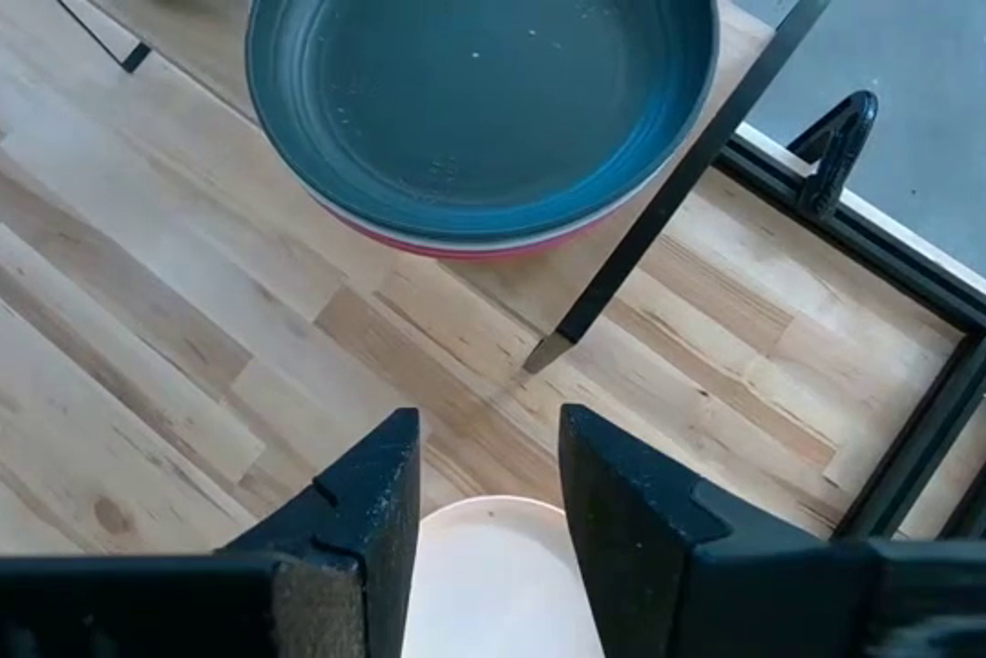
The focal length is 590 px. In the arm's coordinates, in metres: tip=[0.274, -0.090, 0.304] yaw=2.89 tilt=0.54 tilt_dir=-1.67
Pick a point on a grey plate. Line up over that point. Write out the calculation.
Grey plate: at (473, 117)
Spot straight below the gripper: (492, 434)
Offset right in the image: about -0.006 m
Offset up in the image: about 0.136 m
Image right, in the arm's axes = (cos(yaw), sin(yaw)) = (cos(2.89), sin(2.89)) = (-0.969, 0.249)
Image up, in the arm's axes = (-sin(yaw), cos(yaw)) = (-0.249, -0.969)
Move = offset right * image right + offset up * image up = -0.006 * (-0.969, 0.249) + 0.136 * (-0.249, -0.969) = (-0.028, -0.133) m
Goal = tip + move = (0.274, -0.090) + (-0.028, -0.133) = (0.246, -0.223) m
Distance to move = sqrt((-0.028)^2 + (-0.133)^2) = 0.136 m
Already lined up (within 0.02 m)? 0.136 >= 0.02, so no
